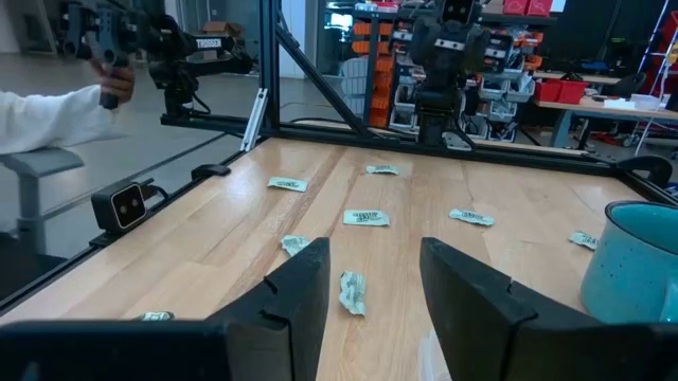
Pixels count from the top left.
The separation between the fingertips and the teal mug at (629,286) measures 11 inches.
